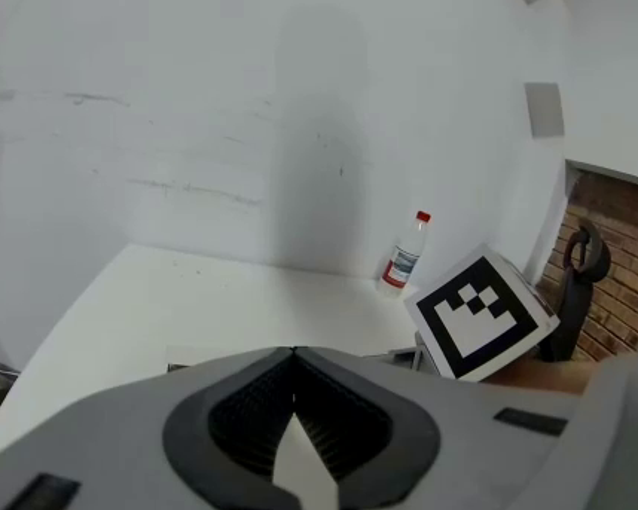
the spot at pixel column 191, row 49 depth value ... 0.29 meters
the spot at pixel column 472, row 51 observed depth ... 0.48 meters
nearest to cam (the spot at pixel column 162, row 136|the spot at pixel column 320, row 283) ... the spot at pixel column 162, row 136
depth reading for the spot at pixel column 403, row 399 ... 0.07 meters
